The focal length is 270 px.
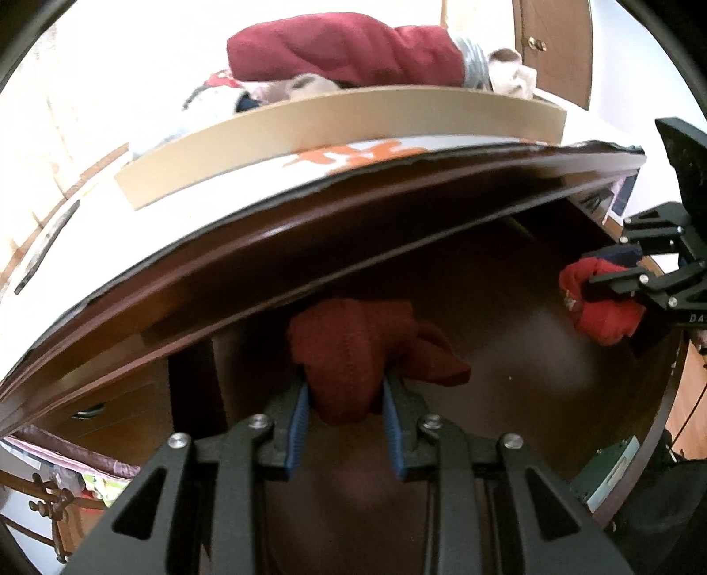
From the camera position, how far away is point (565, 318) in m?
0.21

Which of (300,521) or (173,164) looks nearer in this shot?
(173,164)

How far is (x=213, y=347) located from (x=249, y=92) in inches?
8.63

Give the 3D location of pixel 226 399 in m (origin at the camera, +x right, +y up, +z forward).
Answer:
(-0.101, -0.083, 0.203)

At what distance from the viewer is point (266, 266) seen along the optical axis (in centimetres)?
10.9

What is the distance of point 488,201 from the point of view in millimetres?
136

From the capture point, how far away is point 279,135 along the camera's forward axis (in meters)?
0.12

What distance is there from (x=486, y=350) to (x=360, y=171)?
7.08 inches

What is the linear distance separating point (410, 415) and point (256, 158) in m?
0.14

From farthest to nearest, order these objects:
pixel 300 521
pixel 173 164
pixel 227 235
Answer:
pixel 300 521 → pixel 173 164 → pixel 227 235

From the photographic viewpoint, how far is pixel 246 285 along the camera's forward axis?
4.44 inches

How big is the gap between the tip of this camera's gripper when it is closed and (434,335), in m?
0.05

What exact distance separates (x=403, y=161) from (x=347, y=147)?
0.104ft

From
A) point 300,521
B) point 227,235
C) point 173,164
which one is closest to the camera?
point 227,235

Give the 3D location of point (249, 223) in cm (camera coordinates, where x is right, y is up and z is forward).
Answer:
(-3.7, 3.0, 9.6)

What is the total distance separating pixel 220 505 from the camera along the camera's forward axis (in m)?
0.04

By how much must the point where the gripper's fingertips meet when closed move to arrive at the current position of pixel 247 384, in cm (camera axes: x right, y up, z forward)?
(-8.3, -3.5, 8.0)

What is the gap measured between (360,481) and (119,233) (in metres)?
0.22

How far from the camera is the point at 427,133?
0.12 m

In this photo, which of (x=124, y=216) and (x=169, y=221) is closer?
(x=169, y=221)

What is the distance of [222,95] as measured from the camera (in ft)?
0.37

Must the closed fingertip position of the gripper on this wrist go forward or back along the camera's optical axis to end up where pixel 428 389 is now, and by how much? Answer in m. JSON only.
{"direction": "forward", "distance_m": 0.061}

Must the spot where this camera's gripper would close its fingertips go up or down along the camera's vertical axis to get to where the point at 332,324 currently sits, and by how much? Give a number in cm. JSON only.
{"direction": "up", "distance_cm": 2.6}

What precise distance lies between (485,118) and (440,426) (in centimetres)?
15.9

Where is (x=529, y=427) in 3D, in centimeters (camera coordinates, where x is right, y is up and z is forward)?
(14.2, -9.8, 15.8)

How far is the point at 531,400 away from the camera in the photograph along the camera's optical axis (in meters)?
0.17
